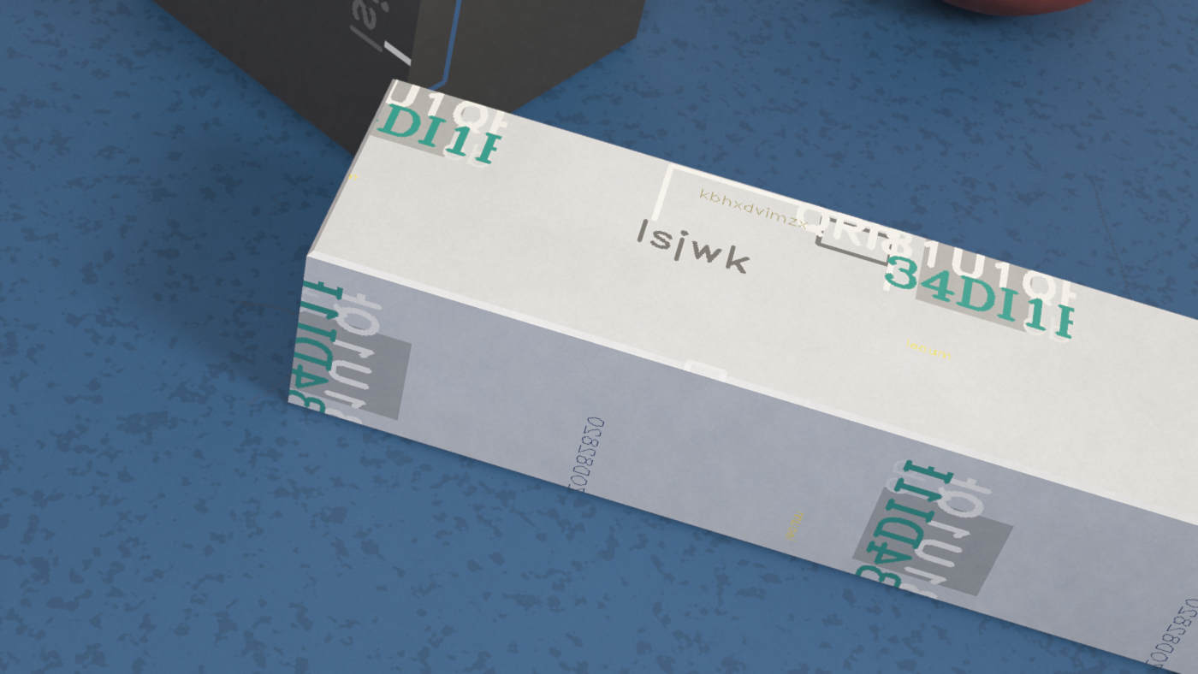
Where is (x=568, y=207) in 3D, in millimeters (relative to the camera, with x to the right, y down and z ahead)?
(-5, -22, 358)

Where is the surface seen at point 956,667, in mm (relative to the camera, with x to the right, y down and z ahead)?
(59, 55, 355)

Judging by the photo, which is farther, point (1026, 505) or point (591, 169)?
point (591, 169)

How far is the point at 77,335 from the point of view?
0.368 metres

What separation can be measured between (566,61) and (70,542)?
0.492ft

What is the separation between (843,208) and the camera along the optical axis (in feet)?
1.403

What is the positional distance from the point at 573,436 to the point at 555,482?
0.041 feet

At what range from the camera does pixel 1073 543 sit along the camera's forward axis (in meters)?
0.346

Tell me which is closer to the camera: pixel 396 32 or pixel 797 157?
pixel 396 32

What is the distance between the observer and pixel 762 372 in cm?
34.0

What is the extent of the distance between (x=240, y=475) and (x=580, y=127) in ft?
0.374

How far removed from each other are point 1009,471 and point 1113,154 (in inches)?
5.50

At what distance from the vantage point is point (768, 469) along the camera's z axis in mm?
350

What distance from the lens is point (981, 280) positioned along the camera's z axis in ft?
1.197

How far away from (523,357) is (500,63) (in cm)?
8.7

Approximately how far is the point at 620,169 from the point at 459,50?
4.8 centimetres

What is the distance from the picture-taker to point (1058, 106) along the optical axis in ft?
1.521

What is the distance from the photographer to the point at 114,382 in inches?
14.26

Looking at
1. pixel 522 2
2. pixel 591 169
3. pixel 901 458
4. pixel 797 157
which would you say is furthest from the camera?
pixel 797 157

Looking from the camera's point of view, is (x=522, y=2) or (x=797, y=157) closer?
(x=522, y=2)

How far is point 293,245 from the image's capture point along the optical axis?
1.287ft

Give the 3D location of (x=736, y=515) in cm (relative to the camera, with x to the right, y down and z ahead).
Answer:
(2.3, 3.0, 35.9)

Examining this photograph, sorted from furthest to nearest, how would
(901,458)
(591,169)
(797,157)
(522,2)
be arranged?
(797,157) → (522,2) → (591,169) → (901,458)
